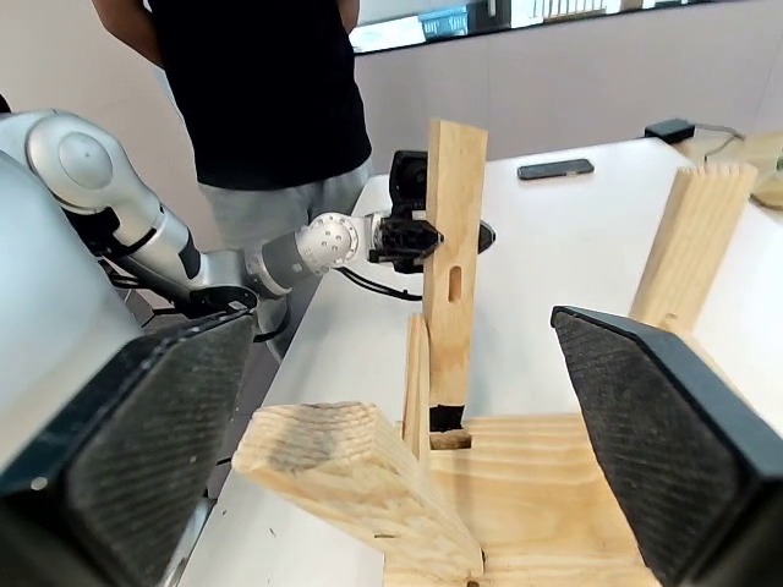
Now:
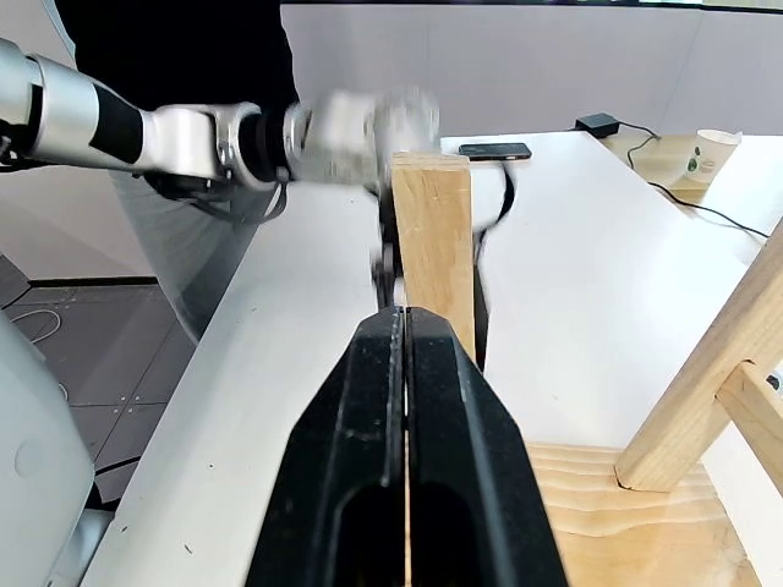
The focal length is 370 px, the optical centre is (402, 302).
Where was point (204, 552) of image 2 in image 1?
[286, 536]
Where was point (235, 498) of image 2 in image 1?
hidden
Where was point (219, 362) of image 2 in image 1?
[298, 376]
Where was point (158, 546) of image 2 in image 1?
[250, 528]
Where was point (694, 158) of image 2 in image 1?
[781, 157]
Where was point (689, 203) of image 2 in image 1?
[777, 206]
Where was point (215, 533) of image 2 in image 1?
[294, 522]
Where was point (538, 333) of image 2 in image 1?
hidden
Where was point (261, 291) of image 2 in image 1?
[332, 313]
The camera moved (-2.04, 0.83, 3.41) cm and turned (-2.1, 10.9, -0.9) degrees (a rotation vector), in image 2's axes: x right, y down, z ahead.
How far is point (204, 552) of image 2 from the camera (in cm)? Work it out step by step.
Match in image 1: (286, 536)
Lens distortion: small
Corrected for the turn = (286, 536) rotated by (2.1, -10.9, 0.9) degrees = (203, 533)
Disparity in y = 533 - 552 = -19 px
Pixels from centre = 533 - 302 = 231 px
Depth = (focal length * move down - pixels from centre * move ahead) / disparity = (370 * 0.83 - 231 * 3.41) / (-19) = (307.1 - 787.71) / (-19) = -480.61 / (-19) = 25.3 cm
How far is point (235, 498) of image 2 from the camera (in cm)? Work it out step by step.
Match in image 1: hidden, so can't triangulate
Depth: about 28.5 cm
